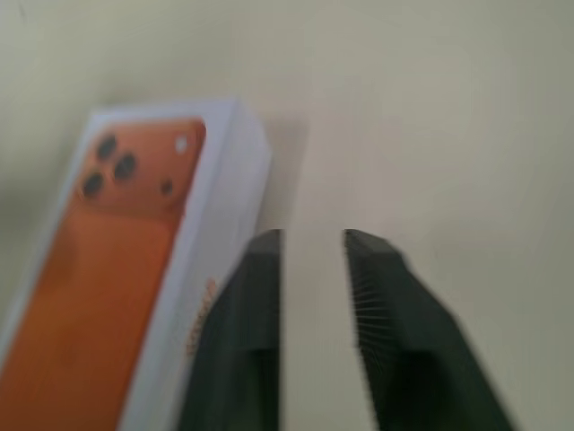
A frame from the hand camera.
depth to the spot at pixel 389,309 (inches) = 2.6
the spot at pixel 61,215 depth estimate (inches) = 6.2
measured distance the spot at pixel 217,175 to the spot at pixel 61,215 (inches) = 3.0
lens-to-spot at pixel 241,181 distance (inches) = 6.2
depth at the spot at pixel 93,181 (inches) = 6.2
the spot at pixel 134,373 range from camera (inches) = 4.8
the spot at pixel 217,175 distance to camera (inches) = 5.6
